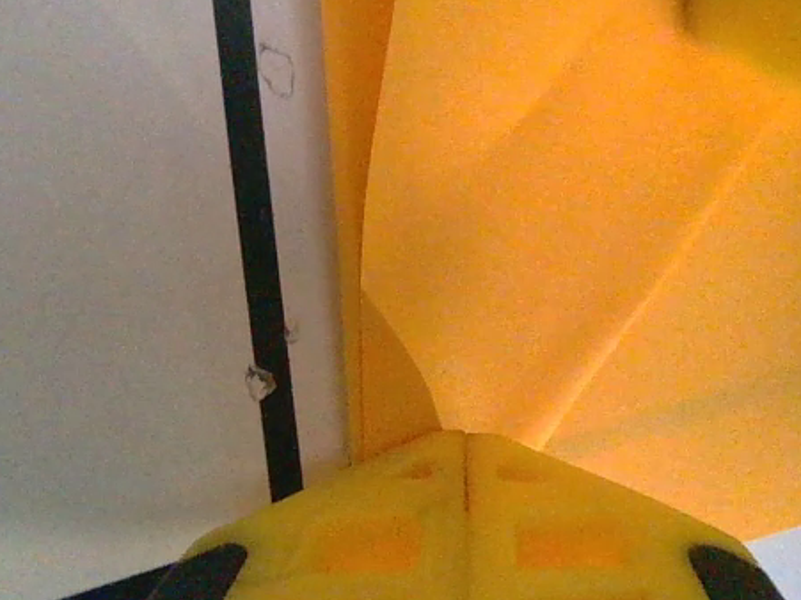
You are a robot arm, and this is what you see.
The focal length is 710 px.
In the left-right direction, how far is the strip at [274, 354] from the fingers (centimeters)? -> left 2.1
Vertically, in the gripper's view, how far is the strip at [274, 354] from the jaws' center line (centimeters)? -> up 2.1
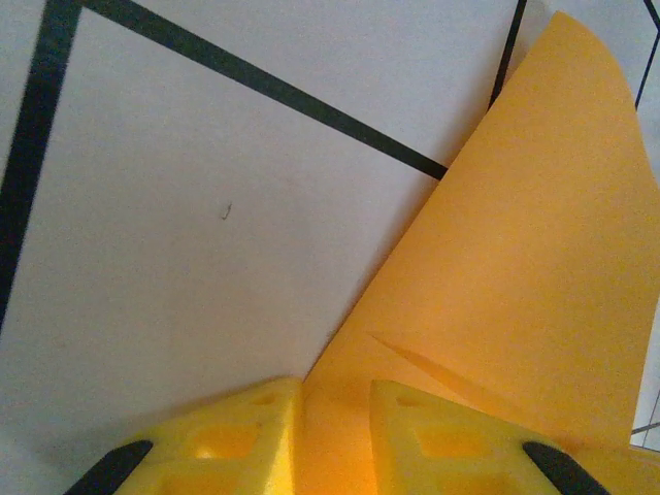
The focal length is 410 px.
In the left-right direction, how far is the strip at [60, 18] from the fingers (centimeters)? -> left 3.8
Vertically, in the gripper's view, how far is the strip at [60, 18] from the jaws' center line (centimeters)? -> up 7.6
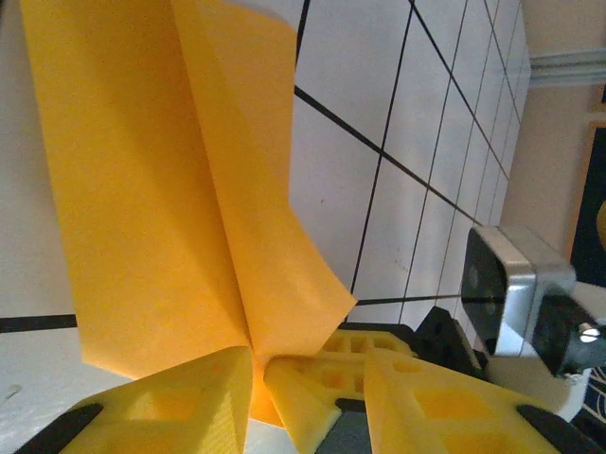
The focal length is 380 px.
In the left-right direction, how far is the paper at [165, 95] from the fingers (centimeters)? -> left 4.5
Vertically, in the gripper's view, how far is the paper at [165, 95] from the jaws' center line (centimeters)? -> up 5.8
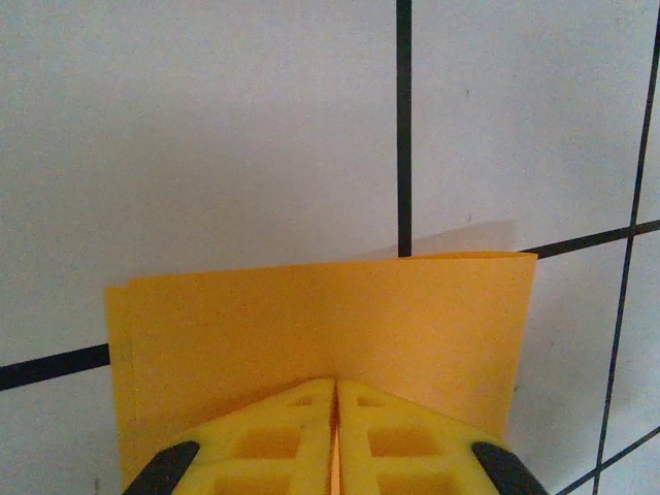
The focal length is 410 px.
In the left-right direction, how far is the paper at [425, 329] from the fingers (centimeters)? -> right 2.2
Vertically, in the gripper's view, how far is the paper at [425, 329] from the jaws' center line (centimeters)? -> up 1.1
